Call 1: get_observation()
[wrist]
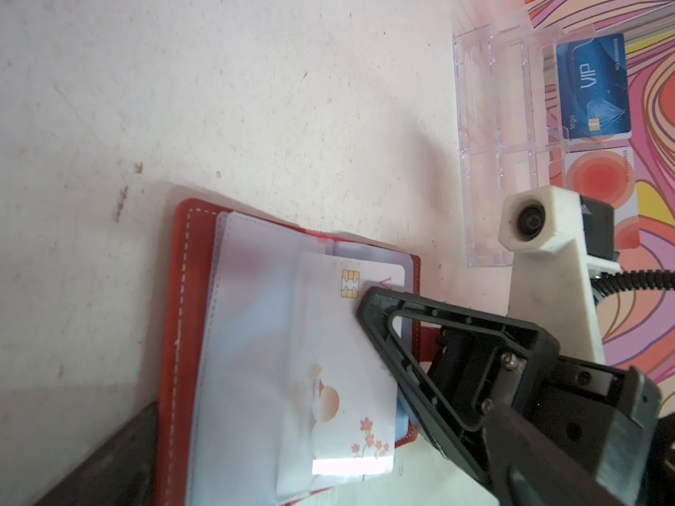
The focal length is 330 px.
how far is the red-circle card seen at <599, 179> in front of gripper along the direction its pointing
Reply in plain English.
Projected onto the approach axis, the distance from the fingertips to the red-circle card seen at <599, 179> comes to 21.4 cm.
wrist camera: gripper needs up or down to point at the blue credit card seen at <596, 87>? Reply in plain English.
The gripper, to aim squarely at the blue credit card seen at <596, 87>, must move in the image up.
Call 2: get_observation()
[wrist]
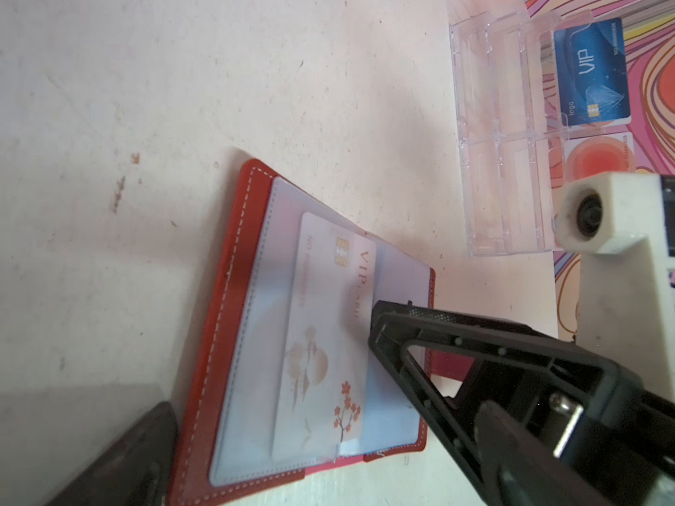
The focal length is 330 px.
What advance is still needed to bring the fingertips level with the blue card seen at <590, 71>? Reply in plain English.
To be level with the blue card seen at <590, 71>, the gripper must still advance 25.8 cm.
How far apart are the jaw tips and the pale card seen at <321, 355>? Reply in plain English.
The straight-line distance between the gripper tips and the pale card seen at <321, 355> is 4.0 cm.
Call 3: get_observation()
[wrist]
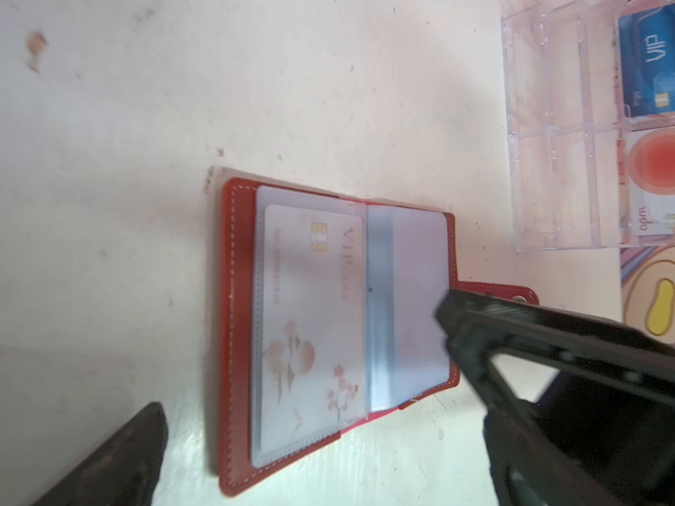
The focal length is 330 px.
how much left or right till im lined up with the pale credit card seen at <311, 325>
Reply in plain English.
Taken left-right from the claw, the pale credit card seen at <311, 325> is located 0.5 cm left.
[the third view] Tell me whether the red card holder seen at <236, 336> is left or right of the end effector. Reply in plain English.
Measured against the claw, the red card holder seen at <236, 336> lies left.
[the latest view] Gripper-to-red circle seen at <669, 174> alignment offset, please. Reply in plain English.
In the plane at right angles to the fingers, the tool must move to align with the red circle seen at <669, 174> by 28.5 cm right and 1.3 cm up.
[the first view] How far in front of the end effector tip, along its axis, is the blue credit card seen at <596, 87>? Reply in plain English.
The along-axis distance from the fingertips to the blue credit card seen at <596, 87> works out to 25.3 cm.
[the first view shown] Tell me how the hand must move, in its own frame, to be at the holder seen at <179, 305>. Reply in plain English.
Along the gripper's own axes, the holder seen at <179, 305> is offset from the fingertips by 4.1 cm left, 2.9 cm up and 1.5 cm forward.
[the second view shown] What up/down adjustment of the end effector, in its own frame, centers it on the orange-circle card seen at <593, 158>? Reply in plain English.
The TCP, moving up or down in the tool frame to center on the orange-circle card seen at <593, 158>, needs to go 1.8 cm up.
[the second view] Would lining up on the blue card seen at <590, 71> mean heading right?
Yes.
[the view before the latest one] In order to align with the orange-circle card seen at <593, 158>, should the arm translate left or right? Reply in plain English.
The lateral correction needed for the orange-circle card seen at <593, 158> is to the right.
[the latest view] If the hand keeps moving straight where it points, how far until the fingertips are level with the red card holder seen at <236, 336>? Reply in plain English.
Along the tool axis, the red card holder seen at <236, 336> sits beyond the tool tip by 2.9 cm.
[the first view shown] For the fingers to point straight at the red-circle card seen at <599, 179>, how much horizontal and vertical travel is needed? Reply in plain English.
The horizontal and vertical correction to target the red-circle card seen at <599, 179> is 24.5 cm right and 0.2 cm up.
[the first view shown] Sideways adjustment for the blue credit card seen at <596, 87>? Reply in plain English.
The lateral offset of the blue credit card seen at <596, 87> from the gripper fingertips is 24.7 cm right.
